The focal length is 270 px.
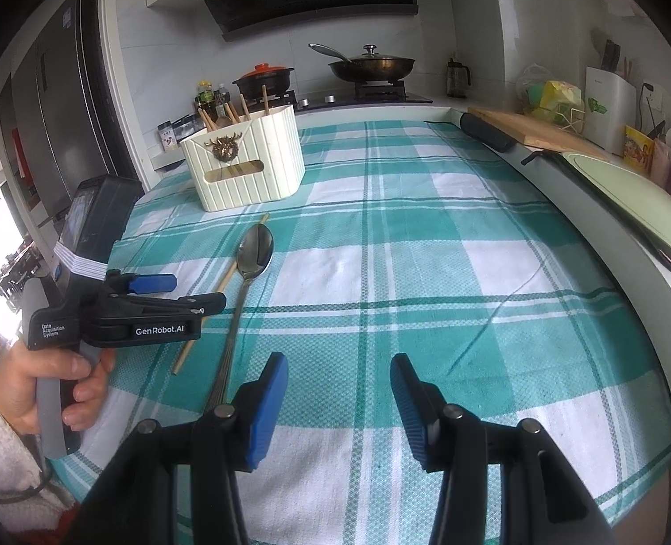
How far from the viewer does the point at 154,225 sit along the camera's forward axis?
1.357 feet

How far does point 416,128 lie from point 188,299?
684mm

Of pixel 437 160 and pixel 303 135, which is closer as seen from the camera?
pixel 437 160

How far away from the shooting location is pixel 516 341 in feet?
0.528

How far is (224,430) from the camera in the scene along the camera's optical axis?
2.52 inches

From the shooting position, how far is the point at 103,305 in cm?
11.7

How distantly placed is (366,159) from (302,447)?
0.460m

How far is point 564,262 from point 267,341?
29.6 cm

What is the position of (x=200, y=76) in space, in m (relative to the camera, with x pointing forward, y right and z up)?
(1.013, -0.697, 1.030)

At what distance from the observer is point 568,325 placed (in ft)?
0.514

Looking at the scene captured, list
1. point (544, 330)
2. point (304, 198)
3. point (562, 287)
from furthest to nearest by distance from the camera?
point (304, 198), point (562, 287), point (544, 330)

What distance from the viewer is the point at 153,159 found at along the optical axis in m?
0.791

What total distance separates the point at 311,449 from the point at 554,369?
0.171 meters

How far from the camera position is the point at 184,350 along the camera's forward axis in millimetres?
194

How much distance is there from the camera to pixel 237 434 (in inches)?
2.63

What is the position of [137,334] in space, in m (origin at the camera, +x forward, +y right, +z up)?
(0.129, -0.120, -0.036)

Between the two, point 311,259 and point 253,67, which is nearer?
point 311,259
